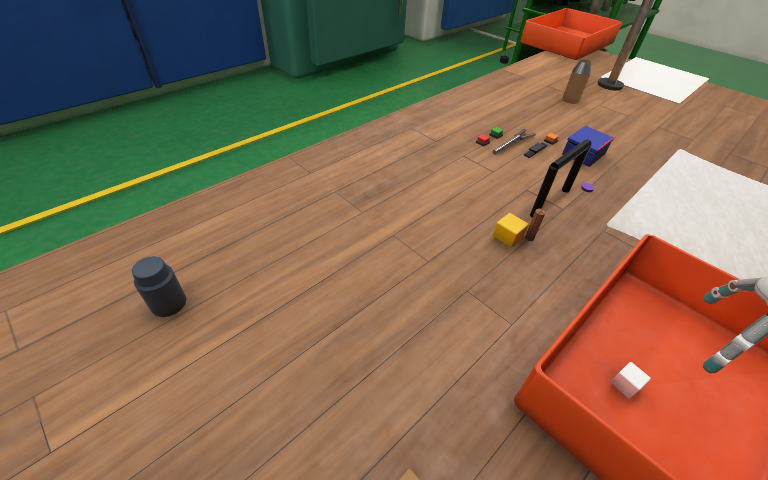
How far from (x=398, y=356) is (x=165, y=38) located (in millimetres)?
3223

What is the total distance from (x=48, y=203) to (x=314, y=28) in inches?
88.67

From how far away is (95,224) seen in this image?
6.858ft

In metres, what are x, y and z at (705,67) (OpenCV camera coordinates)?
(3.526, -1.892, 4.256)

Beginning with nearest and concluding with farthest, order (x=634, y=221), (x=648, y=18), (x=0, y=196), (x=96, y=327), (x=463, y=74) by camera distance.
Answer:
(x=96, y=327)
(x=634, y=221)
(x=0, y=196)
(x=648, y=18)
(x=463, y=74)

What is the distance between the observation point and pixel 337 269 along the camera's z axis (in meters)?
0.91

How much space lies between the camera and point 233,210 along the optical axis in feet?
3.42

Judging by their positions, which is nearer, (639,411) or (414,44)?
(639,411)

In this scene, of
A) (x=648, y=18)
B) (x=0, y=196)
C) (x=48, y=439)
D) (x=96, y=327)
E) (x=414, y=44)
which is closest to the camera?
(x=48, y=439)

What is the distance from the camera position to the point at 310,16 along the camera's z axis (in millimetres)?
3142

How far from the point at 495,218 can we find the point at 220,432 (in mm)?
809

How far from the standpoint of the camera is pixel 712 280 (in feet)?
2.62

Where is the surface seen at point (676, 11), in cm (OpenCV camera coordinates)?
(361.5, -282.4, 479.7)

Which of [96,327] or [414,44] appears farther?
[414,44]

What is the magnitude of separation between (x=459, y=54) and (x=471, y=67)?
36.8cm

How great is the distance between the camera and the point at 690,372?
74.8cm

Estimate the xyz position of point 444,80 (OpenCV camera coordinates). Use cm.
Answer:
(57.5, -151.5, 368.6)

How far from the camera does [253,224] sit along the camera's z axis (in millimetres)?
1006

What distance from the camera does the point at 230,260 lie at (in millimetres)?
914

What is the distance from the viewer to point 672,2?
4.79 metres

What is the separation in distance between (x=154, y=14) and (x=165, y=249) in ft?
8.89

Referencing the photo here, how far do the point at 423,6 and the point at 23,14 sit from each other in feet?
11.04

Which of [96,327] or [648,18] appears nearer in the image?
[96,327]
